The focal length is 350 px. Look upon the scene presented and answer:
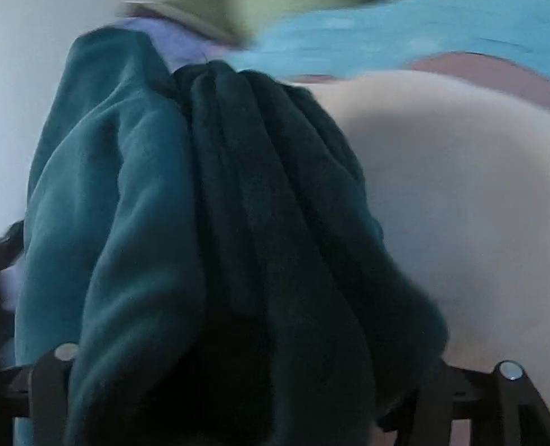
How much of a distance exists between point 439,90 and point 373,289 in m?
0.183

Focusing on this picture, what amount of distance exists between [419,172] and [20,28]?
57.69 inches

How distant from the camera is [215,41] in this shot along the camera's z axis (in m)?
0.944

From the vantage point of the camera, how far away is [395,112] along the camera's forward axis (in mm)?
222

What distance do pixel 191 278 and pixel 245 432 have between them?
37 millimetres

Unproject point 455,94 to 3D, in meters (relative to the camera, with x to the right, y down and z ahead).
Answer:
(0.118, -0.079, 0.188)

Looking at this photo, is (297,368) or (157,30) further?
(157,30)

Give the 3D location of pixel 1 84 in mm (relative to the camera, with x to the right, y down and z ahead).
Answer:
(-1064, -535, 949)

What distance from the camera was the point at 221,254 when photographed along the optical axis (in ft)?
0.256

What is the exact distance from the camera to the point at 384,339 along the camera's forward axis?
0.230 ft

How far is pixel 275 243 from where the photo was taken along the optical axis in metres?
0.077

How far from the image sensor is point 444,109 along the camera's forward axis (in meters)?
0.191

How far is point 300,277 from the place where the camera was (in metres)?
0.073

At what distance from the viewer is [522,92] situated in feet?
0.510

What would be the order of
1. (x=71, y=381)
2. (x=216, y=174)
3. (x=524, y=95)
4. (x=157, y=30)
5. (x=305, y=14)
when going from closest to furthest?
(x=71, y=381) < (x=216, y=174) < (x=524, y=95) < (x=305, y=14) < (x=157, y=30)

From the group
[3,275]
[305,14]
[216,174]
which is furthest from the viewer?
[305,14]

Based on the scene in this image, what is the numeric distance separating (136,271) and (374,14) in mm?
446

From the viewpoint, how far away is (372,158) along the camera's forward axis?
224 mm

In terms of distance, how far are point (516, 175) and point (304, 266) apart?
141 mm

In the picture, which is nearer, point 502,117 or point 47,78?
point 502,117

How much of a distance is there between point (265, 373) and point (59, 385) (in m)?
0.047

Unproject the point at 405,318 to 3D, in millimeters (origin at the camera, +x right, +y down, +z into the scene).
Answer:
(29, 21, 70)
